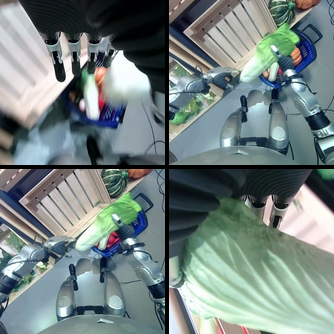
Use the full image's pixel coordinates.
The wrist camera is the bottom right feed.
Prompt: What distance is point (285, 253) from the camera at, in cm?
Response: The depth is 8.1 centimeters.

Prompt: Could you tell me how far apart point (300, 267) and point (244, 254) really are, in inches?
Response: Straight line: 1.6 inches.

